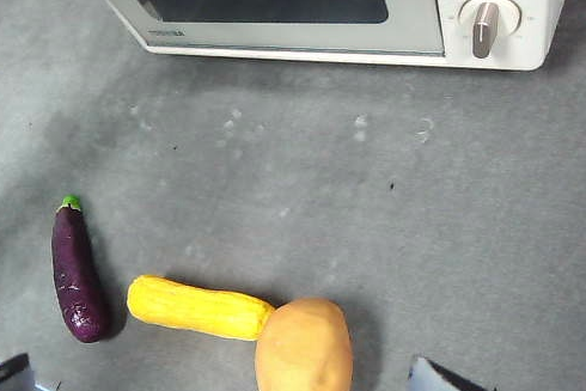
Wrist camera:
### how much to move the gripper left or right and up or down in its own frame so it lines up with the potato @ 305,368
You'd move 5 cm right and 11 cm down.

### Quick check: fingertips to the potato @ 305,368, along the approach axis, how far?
Roughly 17 cm ahead of the tips.

